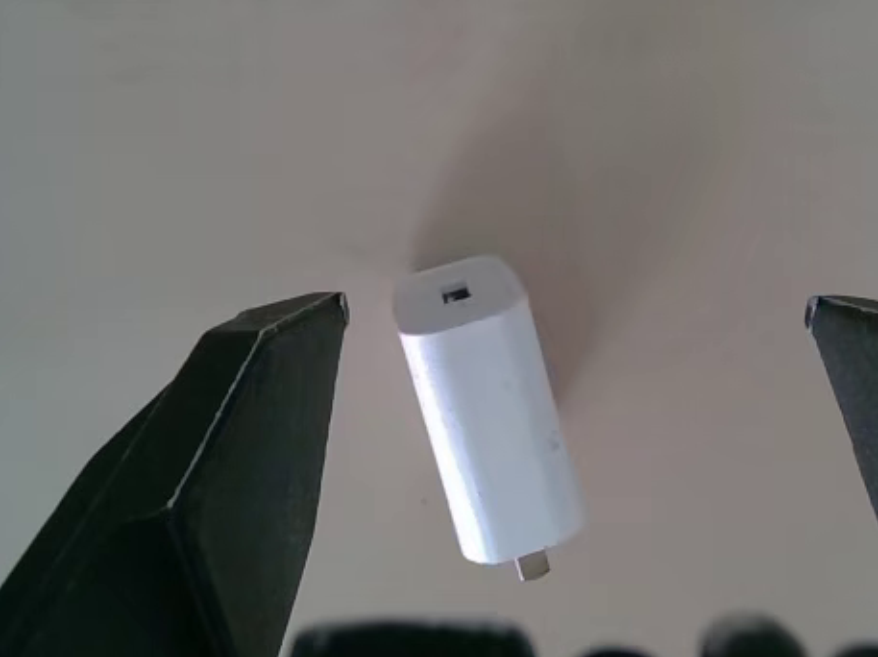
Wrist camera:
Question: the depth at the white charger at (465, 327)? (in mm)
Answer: The white charger at (465, 327) has a depth from the camera of 130 mm.

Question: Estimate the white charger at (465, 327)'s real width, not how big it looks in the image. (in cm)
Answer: The white charger at (465, 327) is approximately 2.3 cm in width.

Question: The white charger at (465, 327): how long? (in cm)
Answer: The actual length of the white charger at (465, 327) is close to 6.2 cm.

